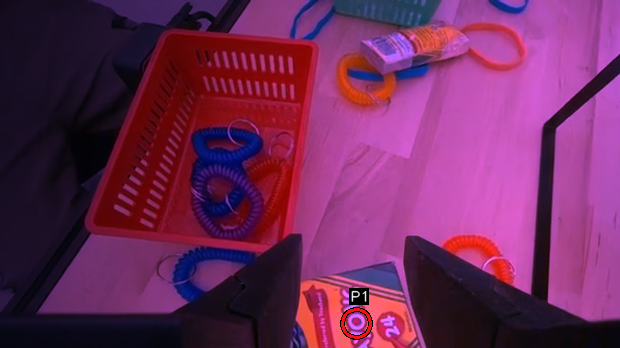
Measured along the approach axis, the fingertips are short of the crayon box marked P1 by 58 mm.
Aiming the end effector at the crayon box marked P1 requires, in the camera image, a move down.
